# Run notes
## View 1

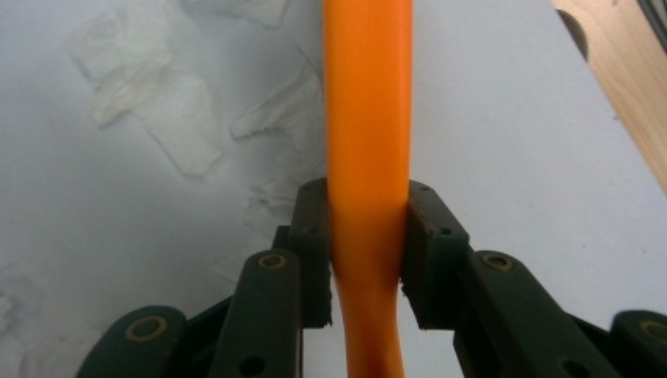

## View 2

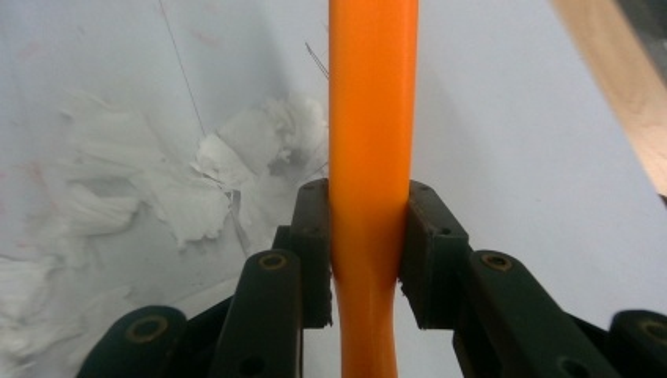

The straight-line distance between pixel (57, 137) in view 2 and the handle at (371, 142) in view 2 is 8.0 in.
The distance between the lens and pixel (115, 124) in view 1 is 5.2 in.
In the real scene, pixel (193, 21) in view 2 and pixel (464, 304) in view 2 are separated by 9.6 in, point to point.
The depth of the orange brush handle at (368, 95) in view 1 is 3.3 in.
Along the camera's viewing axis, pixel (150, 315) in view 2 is 2.4 in out.
